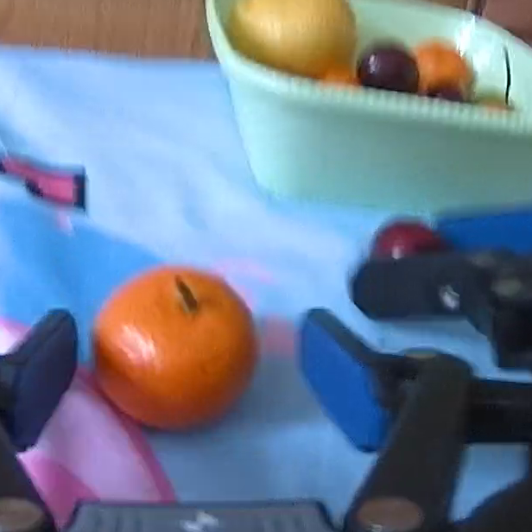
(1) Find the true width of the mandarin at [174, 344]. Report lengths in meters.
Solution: Approximately 0.04m
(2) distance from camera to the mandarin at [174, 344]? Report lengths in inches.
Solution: Approximately 6in
